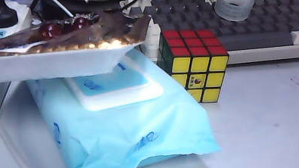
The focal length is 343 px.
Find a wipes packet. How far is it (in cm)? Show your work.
Location: (131, 123)
Opposite edges: (54, 136), (191, 96)
Size in pixels = sqrt((191 - 54)**2 + (136 - 96)**2) = 143 px
Physical size ~ 11.3 cm
Depth = focal length * physical size / size in pixels = 343 * 11.3 / 143 = 27.1 cm
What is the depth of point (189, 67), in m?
0.330
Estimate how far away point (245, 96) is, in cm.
36.4
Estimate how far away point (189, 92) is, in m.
0.347
